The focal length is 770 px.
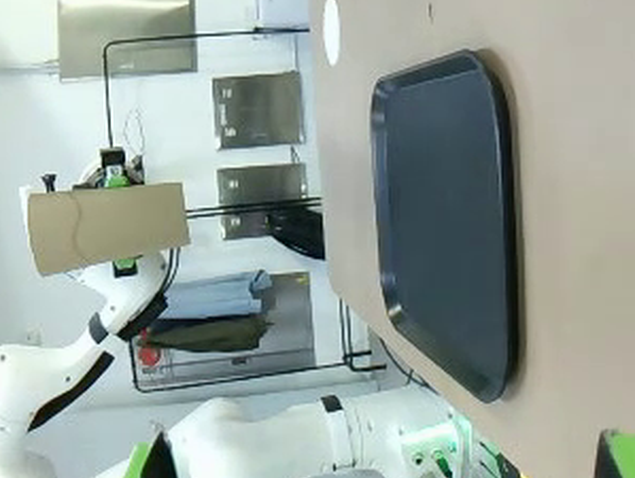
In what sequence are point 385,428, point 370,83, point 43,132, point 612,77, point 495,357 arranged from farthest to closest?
point 43,132 > point 385,428 > point 370,83 > point 495,357 > point 612,77

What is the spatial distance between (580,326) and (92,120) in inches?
164.59

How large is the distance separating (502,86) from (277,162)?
13.082ft

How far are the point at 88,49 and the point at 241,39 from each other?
0.90 meters

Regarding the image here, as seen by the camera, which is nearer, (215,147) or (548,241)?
(548,241)

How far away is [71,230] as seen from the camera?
0.75 metres

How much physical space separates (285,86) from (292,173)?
20.21 inches

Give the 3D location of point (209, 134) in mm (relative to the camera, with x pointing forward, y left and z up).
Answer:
(4401, 628, 599)

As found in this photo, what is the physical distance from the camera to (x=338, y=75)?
102.8 centimetres

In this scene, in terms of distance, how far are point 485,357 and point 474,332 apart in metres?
0.03

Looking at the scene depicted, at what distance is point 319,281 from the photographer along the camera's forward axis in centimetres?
458.8

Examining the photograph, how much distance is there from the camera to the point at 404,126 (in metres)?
0.74

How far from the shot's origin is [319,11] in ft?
3.65

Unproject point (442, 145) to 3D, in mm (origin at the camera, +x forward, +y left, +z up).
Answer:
(638, -105, 79)

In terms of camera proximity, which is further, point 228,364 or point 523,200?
point 228,364

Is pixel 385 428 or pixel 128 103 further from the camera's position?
pixel 128 103

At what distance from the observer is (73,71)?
4.26 metres

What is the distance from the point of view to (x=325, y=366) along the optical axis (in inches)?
180.74

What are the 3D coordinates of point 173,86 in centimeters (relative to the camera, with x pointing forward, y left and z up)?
(434.4, 83.8, 87.9)

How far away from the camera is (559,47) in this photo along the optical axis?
43.1 centimetres

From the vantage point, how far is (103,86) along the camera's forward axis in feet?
14.11

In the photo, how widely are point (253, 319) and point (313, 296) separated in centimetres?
43.4

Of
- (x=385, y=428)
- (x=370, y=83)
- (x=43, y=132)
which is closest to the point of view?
(x=370, y=83)
